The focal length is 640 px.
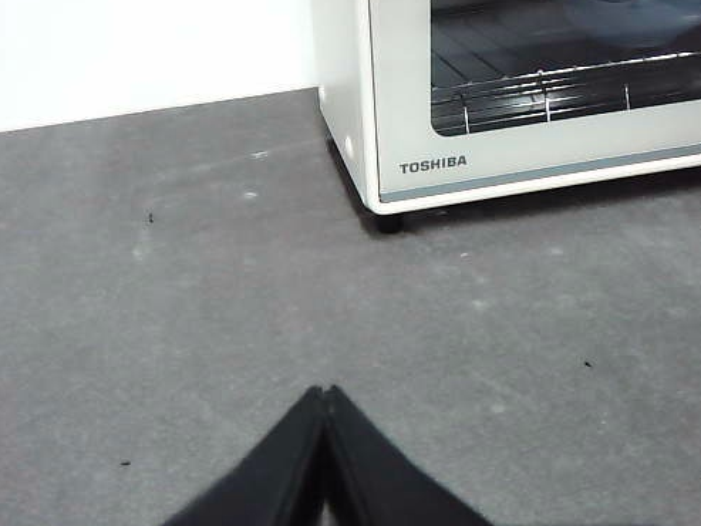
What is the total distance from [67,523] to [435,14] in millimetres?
301

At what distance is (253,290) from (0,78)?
1.464 ft

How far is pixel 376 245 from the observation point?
0.424 metres

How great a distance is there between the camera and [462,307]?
35.9 centimetres

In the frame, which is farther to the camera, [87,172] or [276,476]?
[87,172]

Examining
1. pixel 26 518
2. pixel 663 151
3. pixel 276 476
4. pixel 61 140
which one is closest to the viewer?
pixel 276 476

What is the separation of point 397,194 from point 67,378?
218mm

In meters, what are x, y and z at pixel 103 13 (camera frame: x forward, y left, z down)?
(0.642, 0.247, -0.249)

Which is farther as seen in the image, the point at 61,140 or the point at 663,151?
the point at 61,140

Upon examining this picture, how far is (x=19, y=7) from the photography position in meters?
0.623

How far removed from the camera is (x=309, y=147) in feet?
1.889

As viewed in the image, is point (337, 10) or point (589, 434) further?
point (337, 10)

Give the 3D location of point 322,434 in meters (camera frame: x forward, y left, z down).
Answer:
(0.108, 0.005, 0.029)

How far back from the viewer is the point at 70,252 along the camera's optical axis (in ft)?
1.456

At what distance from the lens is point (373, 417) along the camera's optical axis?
0.292m

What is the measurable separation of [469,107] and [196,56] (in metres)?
0.398

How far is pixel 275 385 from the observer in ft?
1.032

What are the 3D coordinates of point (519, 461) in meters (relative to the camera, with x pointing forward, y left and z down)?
(0.267, -0.069, 0.081)

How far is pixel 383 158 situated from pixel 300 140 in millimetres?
216

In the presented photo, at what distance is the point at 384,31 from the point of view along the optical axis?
34.9 centimetres

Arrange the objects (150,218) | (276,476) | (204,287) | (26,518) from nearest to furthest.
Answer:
(276,476) → (26,518) → (204,287) → (150,218)

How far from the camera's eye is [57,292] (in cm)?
40.1

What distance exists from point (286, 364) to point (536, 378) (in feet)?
0.400
